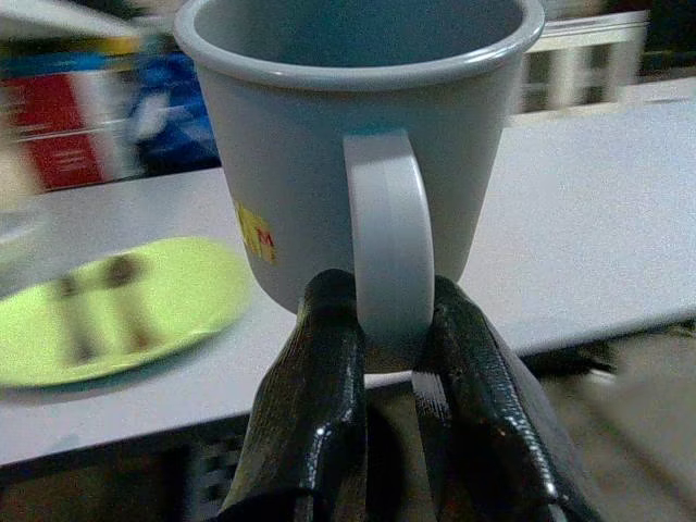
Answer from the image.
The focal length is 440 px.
<question>Please report the distance between the lens and the point at 265,24. (Unit: inches) No need to be exact. Just the number.</question>
<answer>5</answer>
<question>Please report the distance between the lens and the point at 220,431. (Unit: inches) No need to be exact. Just the number.</question>
<answer>10</answer>
<question>Please report the distance between the lens and the point at 57,456. (Unit: inches) No need to be exact. Just the number.</question>
<answer>9</answer>
